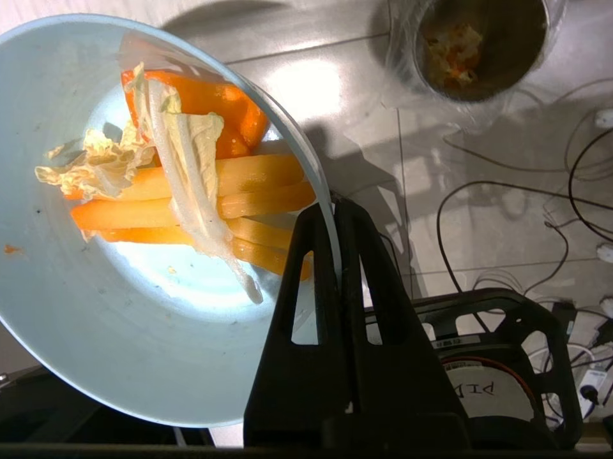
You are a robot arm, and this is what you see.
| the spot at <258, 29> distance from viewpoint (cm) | 93.2 |
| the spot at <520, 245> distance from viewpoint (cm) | 106.0 |
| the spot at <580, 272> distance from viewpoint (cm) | 106.9 |
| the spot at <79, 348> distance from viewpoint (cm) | 14.9 |
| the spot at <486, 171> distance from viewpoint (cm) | 99.9 |
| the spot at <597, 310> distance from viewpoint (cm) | 110.2 |
